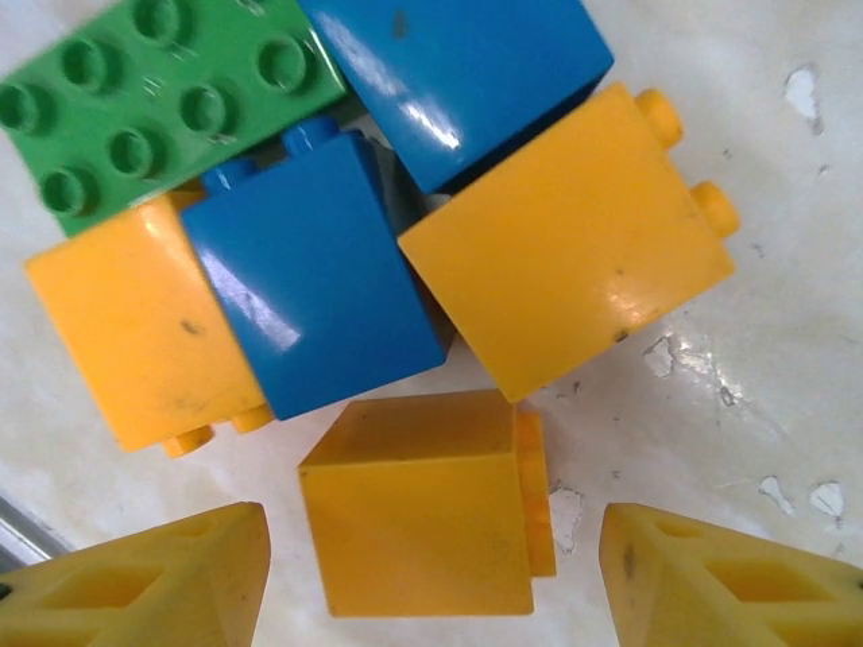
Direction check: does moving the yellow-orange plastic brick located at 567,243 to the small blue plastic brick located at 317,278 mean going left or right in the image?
left
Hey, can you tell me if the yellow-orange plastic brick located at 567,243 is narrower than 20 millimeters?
no
